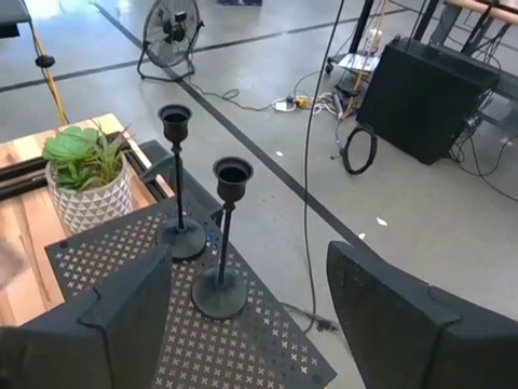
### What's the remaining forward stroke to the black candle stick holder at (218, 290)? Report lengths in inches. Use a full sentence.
Projected onto the approach axis, the distance from the fingertips to the black candle stick holder at (218, 290) comes to 10.2 in.

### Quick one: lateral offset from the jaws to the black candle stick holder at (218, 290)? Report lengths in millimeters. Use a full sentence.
In the left-right direction, the black candle stick holder at (218, 290) is displaced from the claw by 12 mm left.

